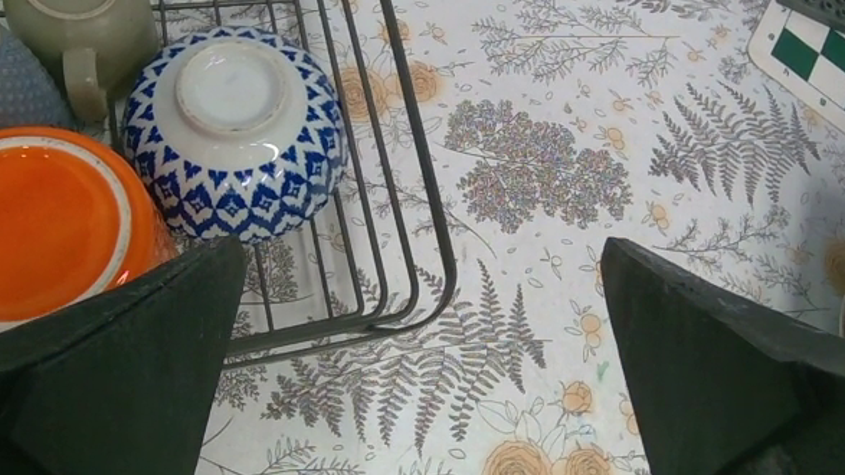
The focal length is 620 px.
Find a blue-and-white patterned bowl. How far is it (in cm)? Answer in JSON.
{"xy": [233, 123], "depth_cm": 27.4}
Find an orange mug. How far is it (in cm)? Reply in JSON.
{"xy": [22, 225], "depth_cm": 21.0}
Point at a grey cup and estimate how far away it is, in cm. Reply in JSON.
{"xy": [78, 5], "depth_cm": 27.7}
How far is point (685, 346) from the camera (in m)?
0.100
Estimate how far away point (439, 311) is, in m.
0.340
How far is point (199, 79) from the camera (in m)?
0.276
